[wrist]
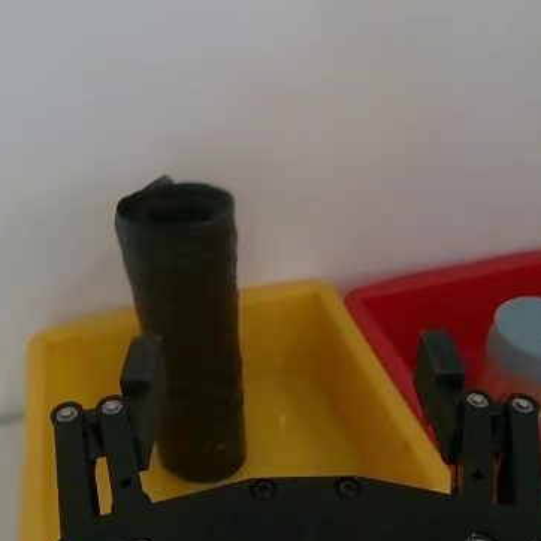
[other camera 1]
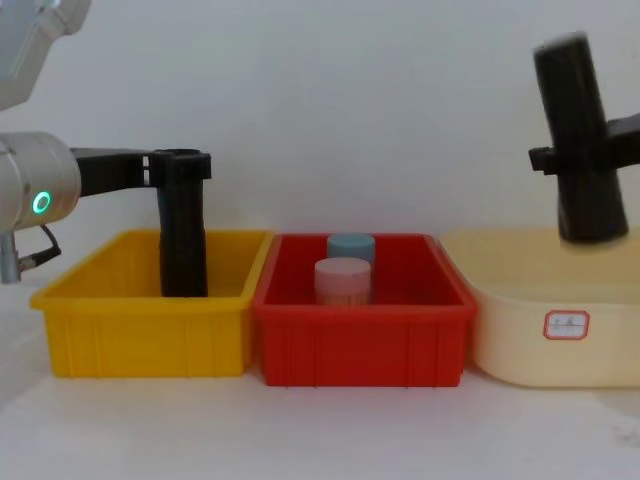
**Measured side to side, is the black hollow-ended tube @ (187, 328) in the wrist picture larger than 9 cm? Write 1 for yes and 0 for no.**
0

